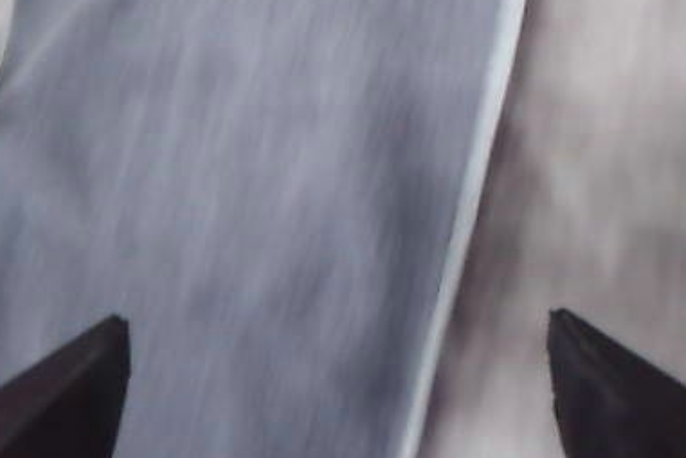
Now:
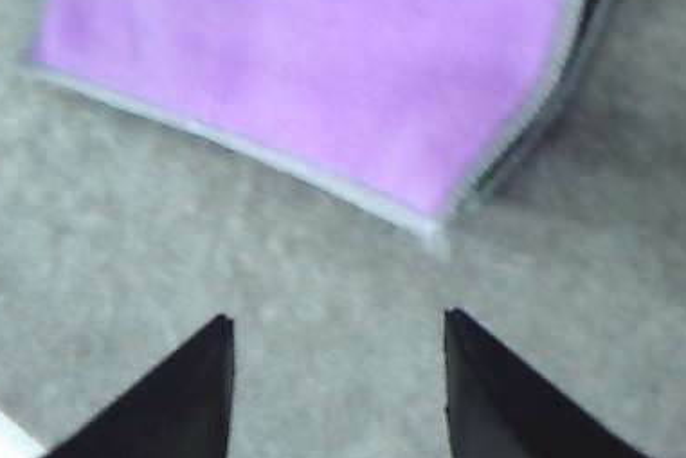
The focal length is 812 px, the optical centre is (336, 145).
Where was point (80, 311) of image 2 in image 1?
out of view
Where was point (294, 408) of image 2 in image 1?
out of view
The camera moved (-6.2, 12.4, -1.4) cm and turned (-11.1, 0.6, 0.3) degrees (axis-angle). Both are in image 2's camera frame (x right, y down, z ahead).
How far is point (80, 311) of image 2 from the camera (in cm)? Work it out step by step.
In image 1: out of view, so can't triangulate
Depth ≈ 32.0 cm
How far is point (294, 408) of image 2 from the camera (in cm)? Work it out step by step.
In image 1: out of view, so can't triangulate
Depth ≈ 24.9 cm
